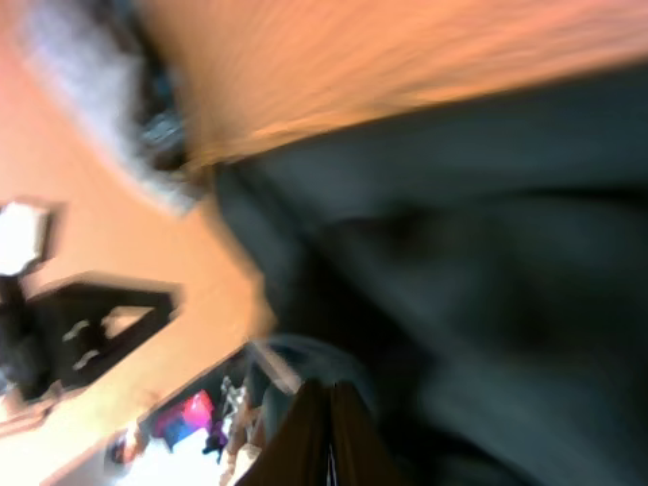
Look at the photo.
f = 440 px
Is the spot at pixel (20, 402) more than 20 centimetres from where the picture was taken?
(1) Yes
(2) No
1
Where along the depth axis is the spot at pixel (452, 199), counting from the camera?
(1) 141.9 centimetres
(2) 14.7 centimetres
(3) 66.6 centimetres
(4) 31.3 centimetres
2
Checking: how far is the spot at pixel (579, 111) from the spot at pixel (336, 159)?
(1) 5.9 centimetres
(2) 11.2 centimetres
2
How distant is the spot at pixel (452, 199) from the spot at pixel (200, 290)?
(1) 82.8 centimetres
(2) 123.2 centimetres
1
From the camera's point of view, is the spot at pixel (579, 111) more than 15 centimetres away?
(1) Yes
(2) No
2
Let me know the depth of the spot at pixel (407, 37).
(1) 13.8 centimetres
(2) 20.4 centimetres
1
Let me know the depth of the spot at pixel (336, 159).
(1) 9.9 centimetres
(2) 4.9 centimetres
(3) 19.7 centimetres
3
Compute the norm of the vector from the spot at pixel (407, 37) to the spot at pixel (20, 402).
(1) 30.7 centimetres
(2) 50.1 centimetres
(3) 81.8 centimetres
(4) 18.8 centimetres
1
